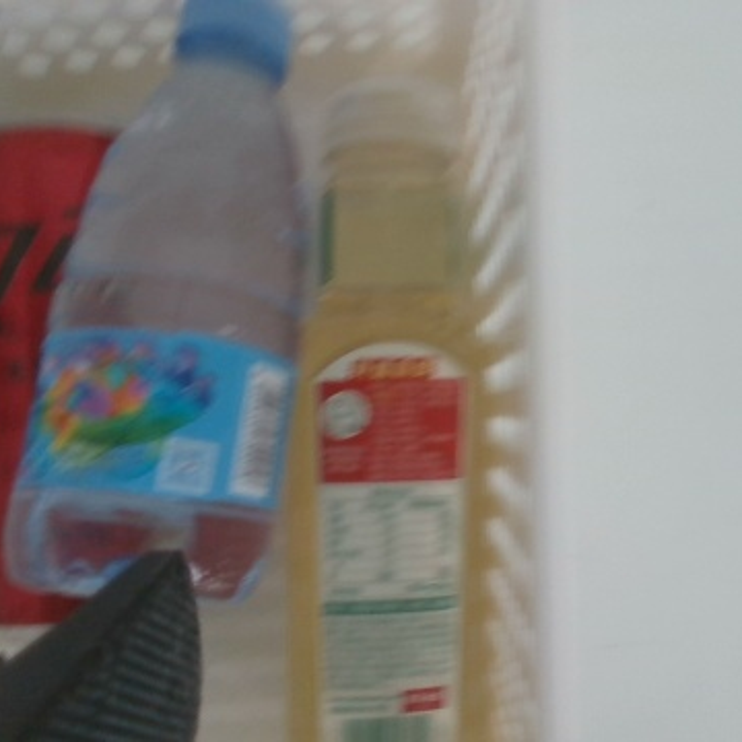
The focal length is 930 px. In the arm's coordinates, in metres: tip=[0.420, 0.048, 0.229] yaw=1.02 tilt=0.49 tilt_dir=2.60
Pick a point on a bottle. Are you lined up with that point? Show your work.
Bottle: pixel (157, 429)
Where the gripper would land: (484, 520)
Gap right in the picture ≈ -0.077 m
Gap up in the picture ≈ 0.030 m
Picture right, in the arm's axes = (cos(yaw), sin(yaw)) = (cos(1.02), sin(1.02)) = (0.523, 0.852)
Picture up, in the arm's axes = (-sin(yaw), cos(yaw)) = (-0.852, 0.523)
Move = gap right · picture right + gap up · picture up = -0.077 · (0.523, 0.852) + 0.030 · (-0.852, 0.523) = (-0.066, -0.050) m
New position = tip + move = (0.420, 0.048) + (-0.066, -0.050) = (0.354, -0.002) m
Distance to move = √((-0.066)² + (-0.050)²) = 0.083 m
Lined up (within 0.02 m)? 0.083 ≥ 0.02, so no
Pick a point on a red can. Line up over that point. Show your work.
Red can: pixel (29, 174)
Where the gripper would land: (484, 520)
Gap right in the picture ≈ -0.126 m
Gap up in the picture ≈ 0.107 m
Picture right, in the arm's axes = (cos(yaw), sin(yaw)) = (cos(1.02), sin(1.02)) = (0.523, 0.852)
Picture up, in the arm's axes = (-sin(yaw), cos(yaw)) = (-0.852, 0.523)
Move = gap right · picture right + gap up · picture up = -0.126 · (0.523, 0.852) + 0.107 · (-0.852, 0.523) = (-0.157, -0.051) m
New position = tip + move = (0.420, 0.048) + (-0.157, -0.051) = (0.263, -0.003) m
Distance to move = √((-0.157)² + (-0.051)²) = 0.165 m
Lined up already (within 0.02 m)? 0.165 ≥ 0.02, so no
